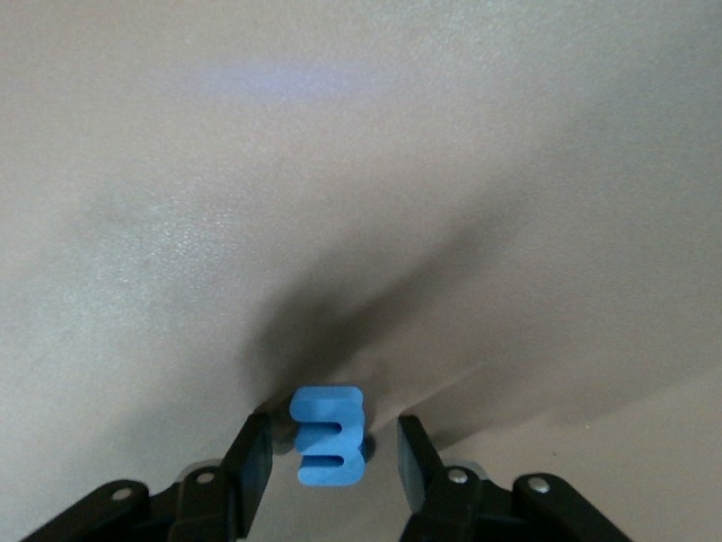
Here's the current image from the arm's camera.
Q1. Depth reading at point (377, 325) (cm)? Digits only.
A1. 14.1

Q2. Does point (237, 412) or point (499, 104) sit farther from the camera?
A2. point (237, 412)

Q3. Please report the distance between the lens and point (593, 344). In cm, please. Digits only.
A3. 13.9

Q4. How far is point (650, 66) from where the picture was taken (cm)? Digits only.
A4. 11.2

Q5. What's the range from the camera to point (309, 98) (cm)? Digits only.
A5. 11.9

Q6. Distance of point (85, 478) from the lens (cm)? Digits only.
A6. 16.8

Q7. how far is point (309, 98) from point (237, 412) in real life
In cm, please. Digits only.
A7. 10.8

